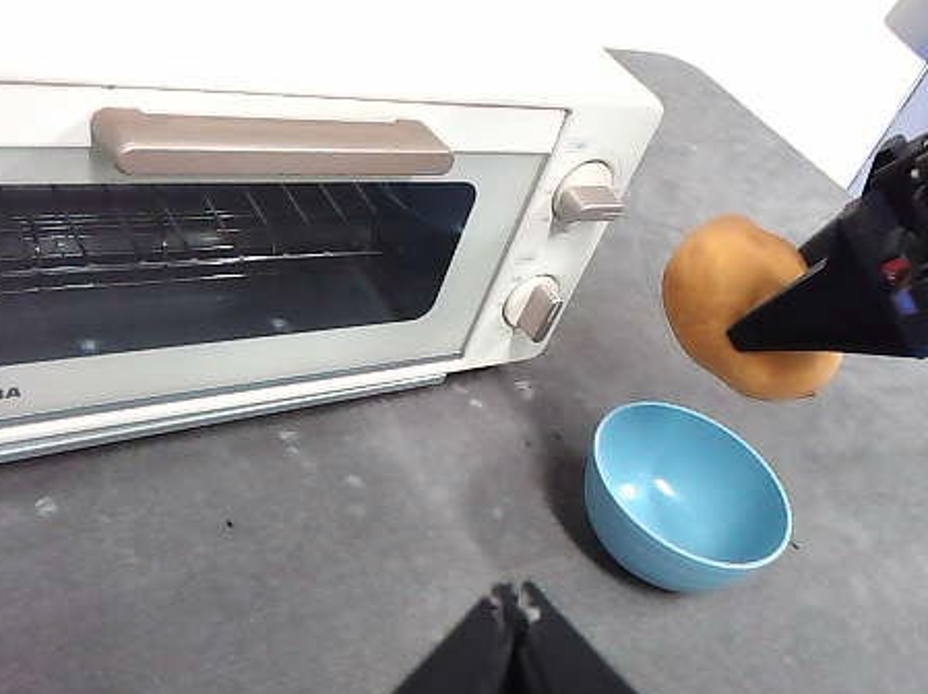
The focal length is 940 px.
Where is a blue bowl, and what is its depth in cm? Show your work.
Location: (689, 507)
Opposite edges: (585, 496), (786, 496)
Size in pixels = 786 - 585 = 201 px
Actual size ≈ 11.7 cm
Distance = focal length * actual size / size in pixels = 940 * 11.7 / 201 = 54.7 cm
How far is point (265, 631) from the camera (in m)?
0.42
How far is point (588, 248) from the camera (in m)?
0.52
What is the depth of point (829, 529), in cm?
62.1
